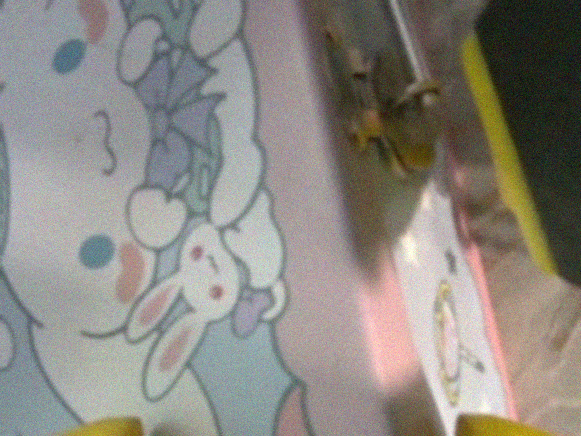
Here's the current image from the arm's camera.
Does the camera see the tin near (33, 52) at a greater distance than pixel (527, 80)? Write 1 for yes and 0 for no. 1
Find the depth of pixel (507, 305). 13.7 cm
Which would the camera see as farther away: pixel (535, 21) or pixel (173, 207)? pixel (173, 207)
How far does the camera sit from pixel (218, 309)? 8.8 cm
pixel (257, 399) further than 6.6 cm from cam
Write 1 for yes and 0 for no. 1
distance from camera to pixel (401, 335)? 8.3 cm
